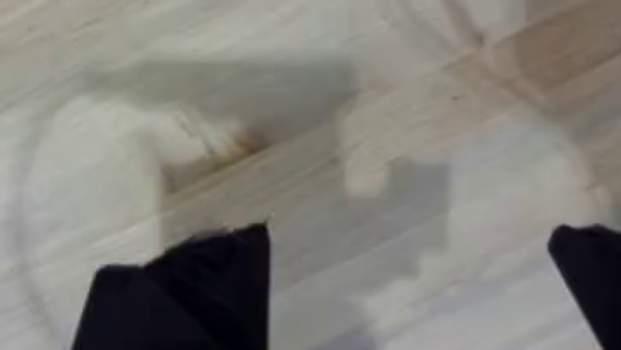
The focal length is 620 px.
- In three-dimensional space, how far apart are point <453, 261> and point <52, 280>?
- 0.272 meters or so.
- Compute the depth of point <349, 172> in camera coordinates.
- I'd say 0.426 meters.
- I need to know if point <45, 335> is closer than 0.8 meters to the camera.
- Yes.
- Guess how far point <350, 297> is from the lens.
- Its depth is about 0.430 meters.
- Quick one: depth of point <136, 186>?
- Around 0.404 meters.
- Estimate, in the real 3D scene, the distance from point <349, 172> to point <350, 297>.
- The distance is about 0.086 meters.
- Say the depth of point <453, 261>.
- 0.441 meters, roughly.
